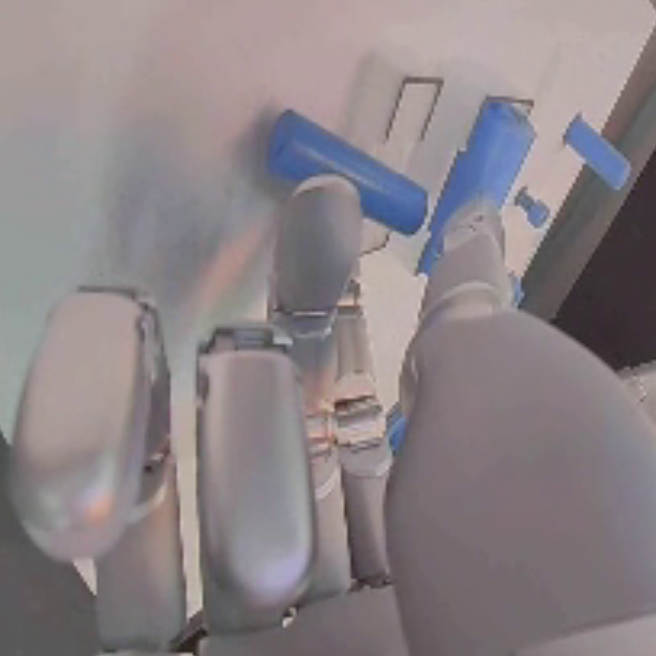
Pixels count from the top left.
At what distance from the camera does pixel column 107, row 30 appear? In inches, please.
2.8 in
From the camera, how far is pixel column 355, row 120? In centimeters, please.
12.6 cm
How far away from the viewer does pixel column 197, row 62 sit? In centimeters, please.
8.7 cm
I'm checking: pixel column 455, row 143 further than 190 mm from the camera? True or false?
False
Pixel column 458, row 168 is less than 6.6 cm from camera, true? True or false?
False
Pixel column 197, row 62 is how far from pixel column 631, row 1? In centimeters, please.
26.1 cm
